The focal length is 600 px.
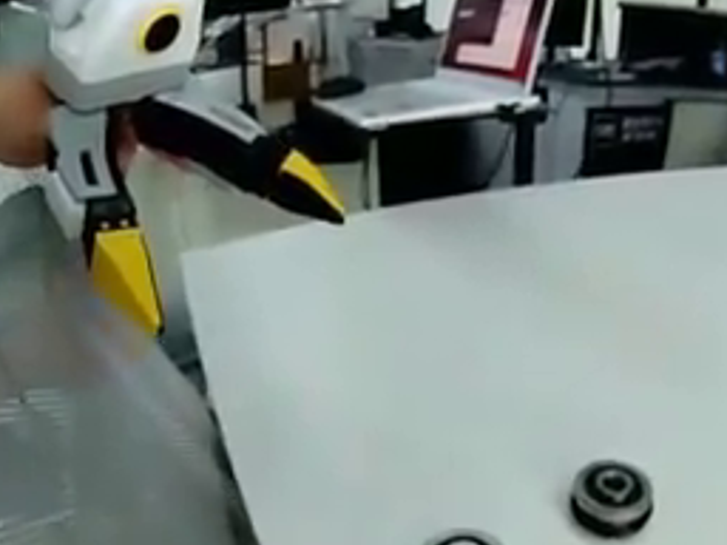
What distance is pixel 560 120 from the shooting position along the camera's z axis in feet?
6.600

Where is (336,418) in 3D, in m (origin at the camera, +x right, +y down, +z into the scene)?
(-0.019, 0.090, 0.369)

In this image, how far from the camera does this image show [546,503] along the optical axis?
28.6cm

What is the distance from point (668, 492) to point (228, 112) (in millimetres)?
318

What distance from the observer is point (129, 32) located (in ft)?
0.845

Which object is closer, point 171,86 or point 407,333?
point 171,86

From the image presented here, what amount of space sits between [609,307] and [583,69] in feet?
7.023

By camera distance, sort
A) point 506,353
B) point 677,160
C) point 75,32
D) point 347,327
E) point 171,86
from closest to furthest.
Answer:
point 75,32
point 171,86
point 506,353
point 347,327
point 677,160

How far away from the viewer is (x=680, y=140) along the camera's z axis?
211.5 cm

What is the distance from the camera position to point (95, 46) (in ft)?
0.826

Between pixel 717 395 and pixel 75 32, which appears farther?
pixel 717 395

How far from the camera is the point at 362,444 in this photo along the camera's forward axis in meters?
0.345

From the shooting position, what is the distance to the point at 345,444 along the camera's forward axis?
13.65 inches

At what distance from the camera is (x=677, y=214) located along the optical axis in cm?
68.4

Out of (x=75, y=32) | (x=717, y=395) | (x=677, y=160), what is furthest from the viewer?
(x=677, y=160)

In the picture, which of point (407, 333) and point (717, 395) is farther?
point (407, 333)

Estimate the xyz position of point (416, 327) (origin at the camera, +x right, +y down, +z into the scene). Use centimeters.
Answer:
(4.0, 4.3, 46.3)

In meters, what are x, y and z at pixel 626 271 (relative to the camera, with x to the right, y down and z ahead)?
(0.250, -0.004, 0.537)

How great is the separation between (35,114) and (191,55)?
89mm

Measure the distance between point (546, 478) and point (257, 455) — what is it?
0.169m

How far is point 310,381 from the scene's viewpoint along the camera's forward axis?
1.338 ft

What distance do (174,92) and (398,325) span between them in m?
0.250

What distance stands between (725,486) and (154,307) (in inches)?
12.25
